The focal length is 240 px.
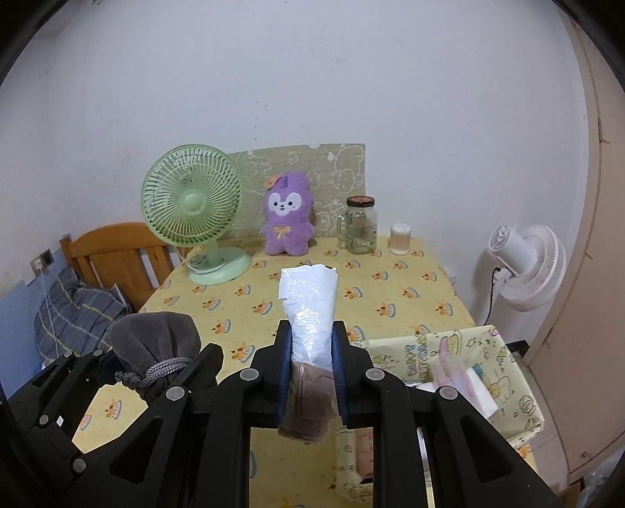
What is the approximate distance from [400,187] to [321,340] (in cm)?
64.0

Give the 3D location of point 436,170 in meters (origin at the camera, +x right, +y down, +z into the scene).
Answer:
(0.366, -0.285, 0.591)

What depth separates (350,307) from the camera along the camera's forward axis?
43.9 centimetres

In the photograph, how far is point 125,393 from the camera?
26.3 centimetres

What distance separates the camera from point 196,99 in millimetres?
523

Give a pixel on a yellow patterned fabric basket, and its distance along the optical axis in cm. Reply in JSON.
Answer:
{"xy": [461, 351], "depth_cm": 23.6}

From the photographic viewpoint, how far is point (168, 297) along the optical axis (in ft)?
1.633

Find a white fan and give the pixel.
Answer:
[524, 266]

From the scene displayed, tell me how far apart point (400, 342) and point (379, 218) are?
51.5cm

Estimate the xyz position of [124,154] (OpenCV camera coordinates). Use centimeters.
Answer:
(-66.6, -40.6, 59.8)

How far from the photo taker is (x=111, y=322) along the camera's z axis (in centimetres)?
69.0

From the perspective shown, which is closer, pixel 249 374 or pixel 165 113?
pixel 249 374

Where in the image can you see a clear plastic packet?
[310, 308]

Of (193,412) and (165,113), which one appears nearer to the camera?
(193,412)

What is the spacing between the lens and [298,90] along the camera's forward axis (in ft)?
1.692

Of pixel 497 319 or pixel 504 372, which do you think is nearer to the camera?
pixel 504 372

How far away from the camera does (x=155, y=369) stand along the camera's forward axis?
9.4 centimetres

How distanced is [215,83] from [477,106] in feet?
2.557

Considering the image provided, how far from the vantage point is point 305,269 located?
126mm

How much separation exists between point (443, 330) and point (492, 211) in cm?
55.2
